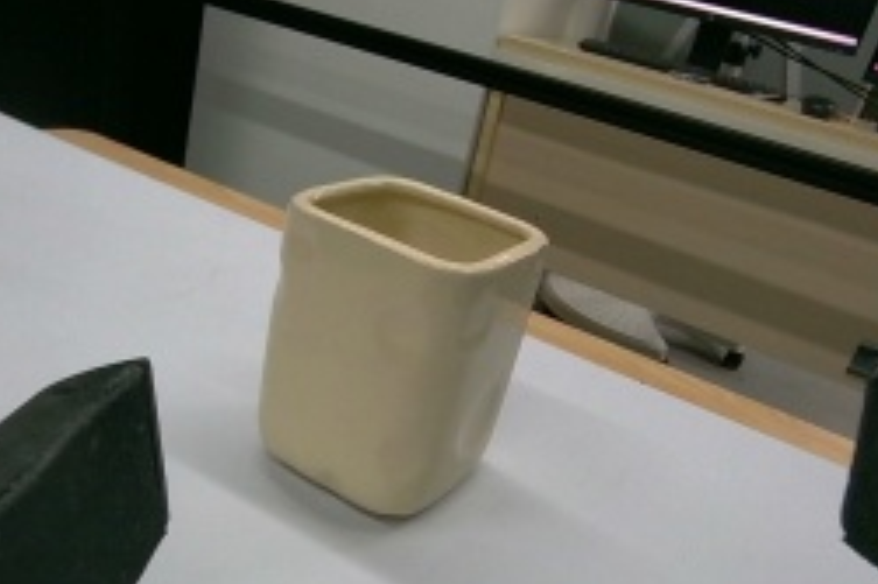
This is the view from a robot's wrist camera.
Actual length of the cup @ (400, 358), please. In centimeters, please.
about 12.9 cm
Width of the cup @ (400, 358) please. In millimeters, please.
about 92 mm
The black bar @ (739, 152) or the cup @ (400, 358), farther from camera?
the black bar
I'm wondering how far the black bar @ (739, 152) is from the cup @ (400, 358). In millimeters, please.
about 936 mm
